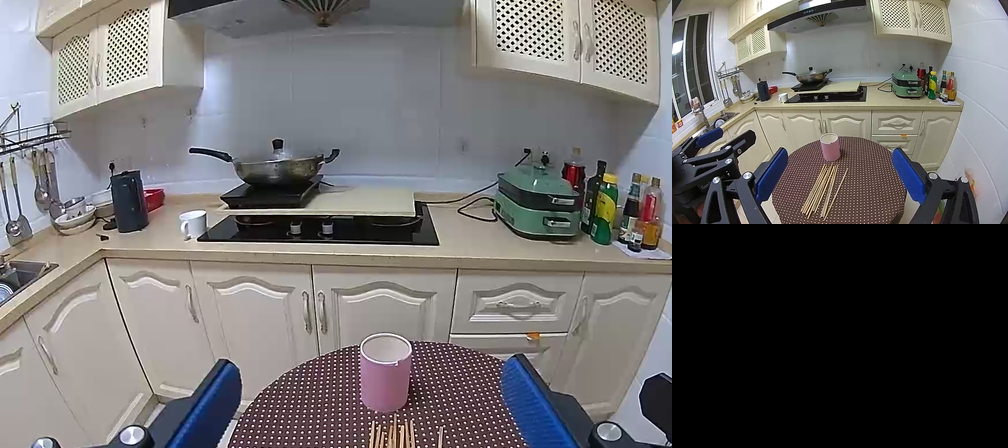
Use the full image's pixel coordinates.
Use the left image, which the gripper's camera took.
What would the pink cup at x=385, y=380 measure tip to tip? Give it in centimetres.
13.6 centimetres.

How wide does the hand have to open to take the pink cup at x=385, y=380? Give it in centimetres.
8.1 centimetres.

